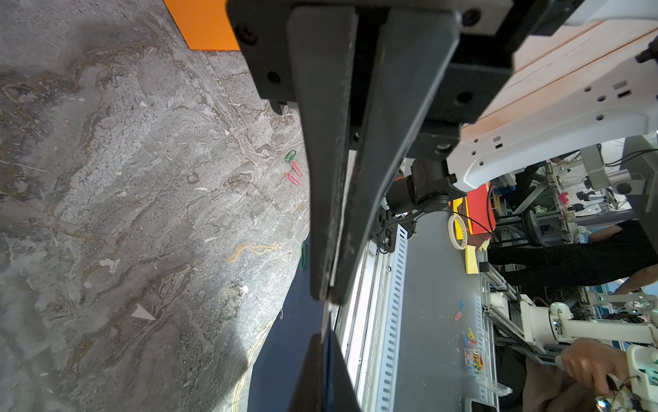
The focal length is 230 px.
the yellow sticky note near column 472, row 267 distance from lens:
26.0 in
